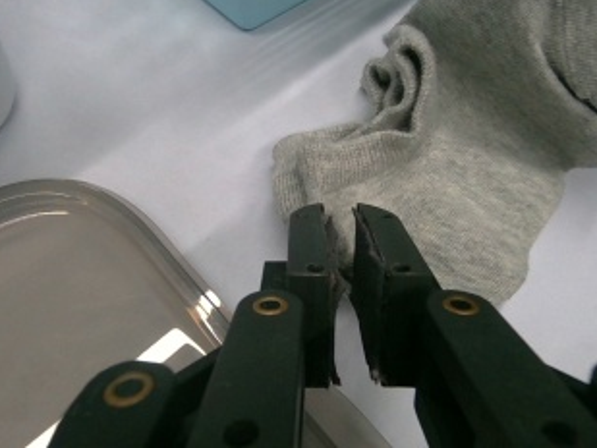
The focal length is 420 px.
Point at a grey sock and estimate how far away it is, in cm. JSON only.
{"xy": [524, 85], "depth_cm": 12.0}
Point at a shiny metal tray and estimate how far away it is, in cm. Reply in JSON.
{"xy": [43, 288], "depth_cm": 11.1}
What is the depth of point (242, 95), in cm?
15.2
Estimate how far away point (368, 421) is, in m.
0.109
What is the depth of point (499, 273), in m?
0.107
